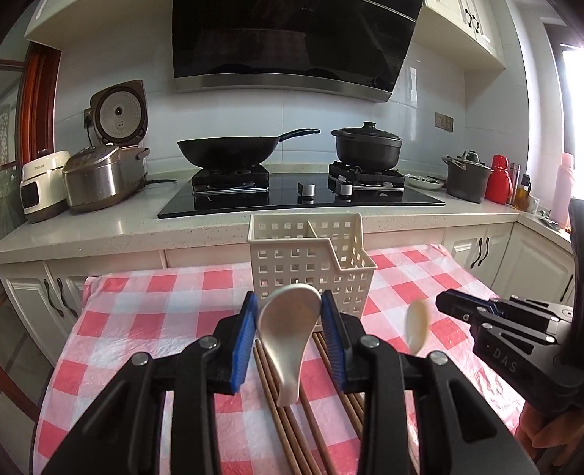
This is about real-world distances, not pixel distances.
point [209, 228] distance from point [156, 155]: 0.698 meters
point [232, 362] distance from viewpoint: 0.069 meters
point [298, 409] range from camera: 0.200 meters
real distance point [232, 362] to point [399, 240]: 0.563 meters
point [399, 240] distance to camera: 0.550 meters
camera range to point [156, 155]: 0.843 meters
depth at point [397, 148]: 0.677 meters
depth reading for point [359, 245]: 0.314 meters
